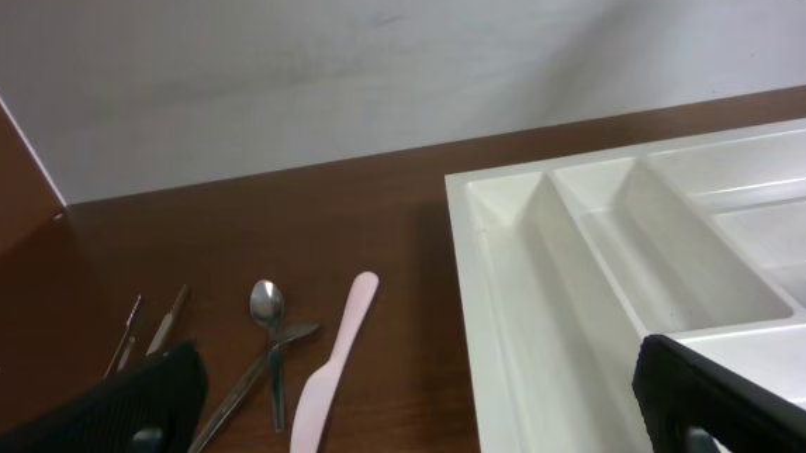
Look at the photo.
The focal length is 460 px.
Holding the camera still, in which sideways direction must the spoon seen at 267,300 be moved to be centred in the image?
right
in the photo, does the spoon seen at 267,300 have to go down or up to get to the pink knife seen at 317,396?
down
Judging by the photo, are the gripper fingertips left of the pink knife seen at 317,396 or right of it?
right
